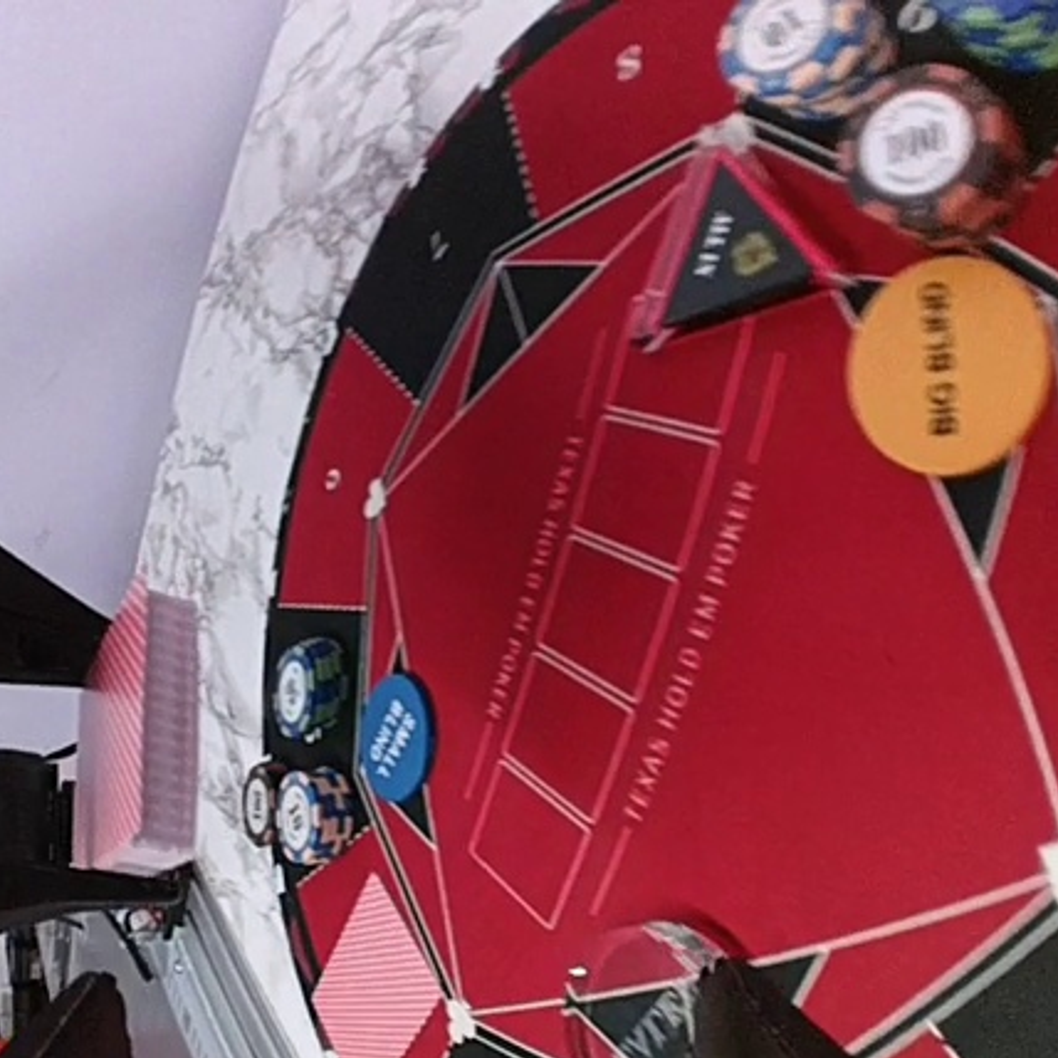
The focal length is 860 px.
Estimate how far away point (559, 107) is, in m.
0.277
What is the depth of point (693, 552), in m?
0.212
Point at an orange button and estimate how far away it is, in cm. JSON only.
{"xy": [950, 364], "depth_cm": 15.0}
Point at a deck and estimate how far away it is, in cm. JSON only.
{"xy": [142, 730], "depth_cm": 18.0}
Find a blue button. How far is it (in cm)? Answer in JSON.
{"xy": [396, 737], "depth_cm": 31.6}
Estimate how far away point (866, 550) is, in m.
0.169
